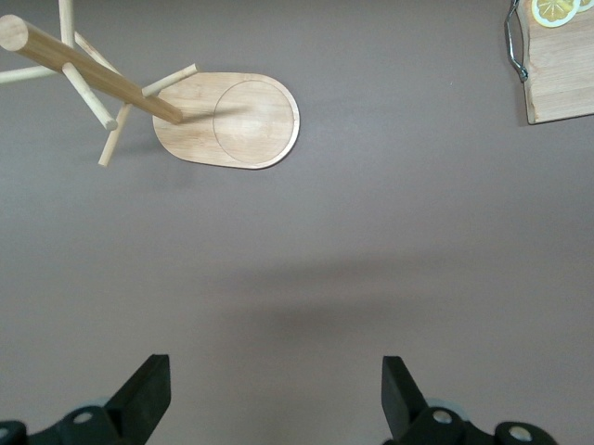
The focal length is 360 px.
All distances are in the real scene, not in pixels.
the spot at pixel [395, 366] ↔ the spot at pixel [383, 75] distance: 47.1 cm
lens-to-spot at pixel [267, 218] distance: 54.5 cm
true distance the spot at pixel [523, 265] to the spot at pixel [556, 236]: 6.1 cm
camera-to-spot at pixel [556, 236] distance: 52.1 cm
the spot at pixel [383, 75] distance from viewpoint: 51.3 cm
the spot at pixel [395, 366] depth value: 13.7 cm
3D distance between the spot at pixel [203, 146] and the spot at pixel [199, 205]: 9.0 cm
